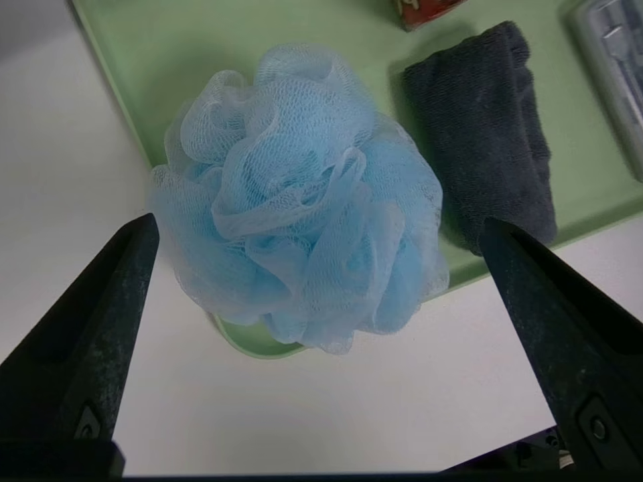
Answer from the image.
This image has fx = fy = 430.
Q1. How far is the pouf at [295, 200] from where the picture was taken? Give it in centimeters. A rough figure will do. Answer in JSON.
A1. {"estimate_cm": 14}

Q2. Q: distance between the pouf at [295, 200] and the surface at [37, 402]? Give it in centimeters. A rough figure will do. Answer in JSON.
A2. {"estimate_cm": 10}

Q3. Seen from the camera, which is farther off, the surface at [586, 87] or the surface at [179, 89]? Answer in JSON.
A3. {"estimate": "surface at [586, 87]"}

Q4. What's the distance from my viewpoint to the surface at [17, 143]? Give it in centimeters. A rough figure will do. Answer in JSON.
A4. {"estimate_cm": 24}

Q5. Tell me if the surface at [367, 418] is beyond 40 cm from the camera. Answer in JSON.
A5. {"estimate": false}

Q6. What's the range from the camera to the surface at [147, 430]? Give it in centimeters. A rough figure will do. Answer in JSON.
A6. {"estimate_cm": 28}

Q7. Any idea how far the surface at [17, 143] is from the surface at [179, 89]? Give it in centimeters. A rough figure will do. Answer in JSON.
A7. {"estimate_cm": 10}

